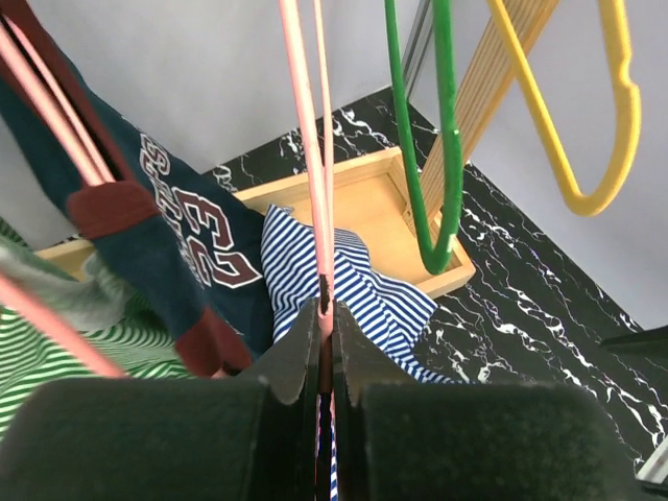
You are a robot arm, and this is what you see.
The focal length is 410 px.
farther from lens, the spot at pixel (535, 339) or the spot at pixel (50, 25)	the spot at pixel (535, 339)
measured distance the spot at pixel (43, 168) to the spot at pixel (138, 272)	18 cm
estimated depth of the spot at pixel (646, 258)	58 cm
true distance the spot at pixel (646, 258) to the spot at pixel (462, 364)	31 cm
